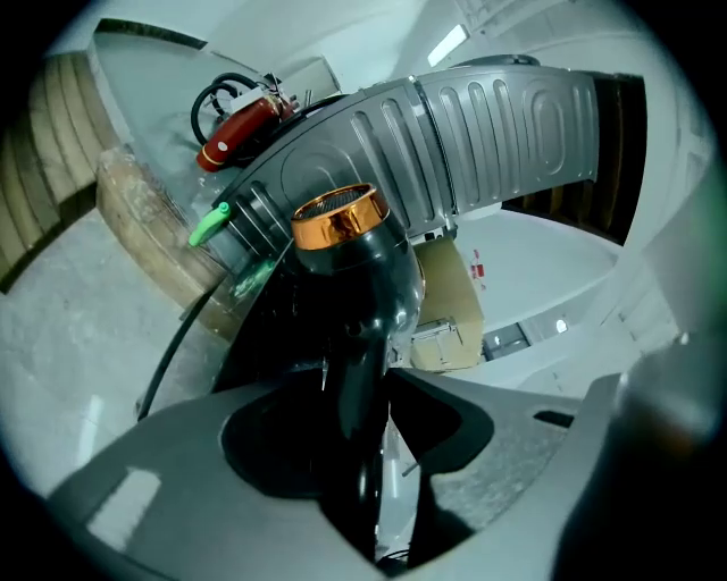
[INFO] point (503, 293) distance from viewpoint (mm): 1073
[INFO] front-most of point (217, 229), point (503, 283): point (217, 229)
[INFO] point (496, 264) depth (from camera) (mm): 1245
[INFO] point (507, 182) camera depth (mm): 442
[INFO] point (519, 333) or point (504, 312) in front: point (504, 312)
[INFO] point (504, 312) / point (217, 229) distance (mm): 1691
